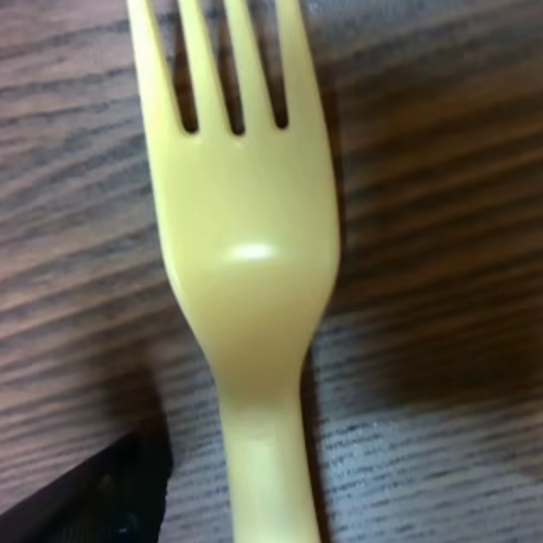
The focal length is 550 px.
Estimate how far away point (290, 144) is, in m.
0.075
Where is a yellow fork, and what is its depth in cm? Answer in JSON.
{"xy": [245, 194], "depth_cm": 7.6}
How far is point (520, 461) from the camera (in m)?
0.096
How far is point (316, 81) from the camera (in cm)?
7.5
